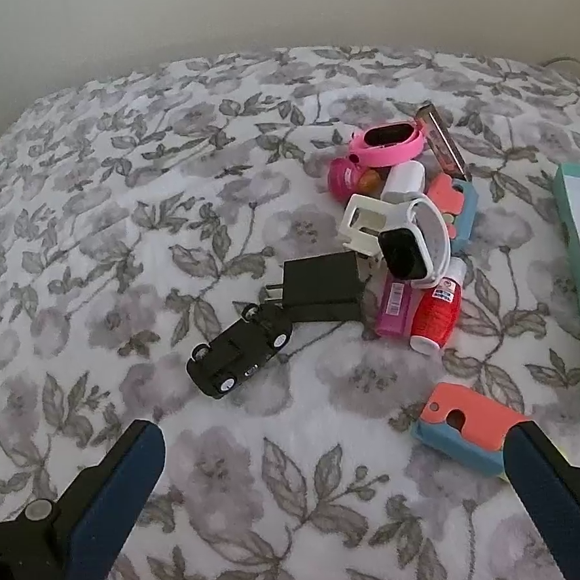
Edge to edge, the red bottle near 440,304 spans 0.027 meters.
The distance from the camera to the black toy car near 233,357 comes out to 0.245 meters.
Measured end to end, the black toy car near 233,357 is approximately 0.074 meters.
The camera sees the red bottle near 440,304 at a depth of 0.260 meters.
